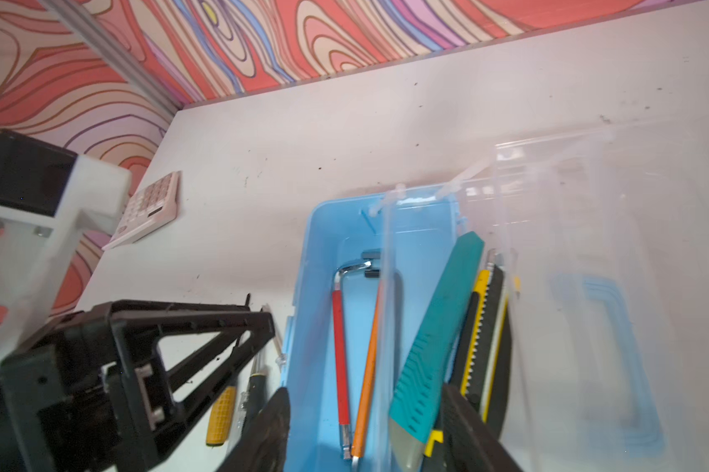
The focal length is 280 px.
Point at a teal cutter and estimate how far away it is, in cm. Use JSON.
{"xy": [416, 394], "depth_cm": 18.5}
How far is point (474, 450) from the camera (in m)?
0.066
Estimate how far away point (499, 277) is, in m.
0.204
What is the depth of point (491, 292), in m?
0.200
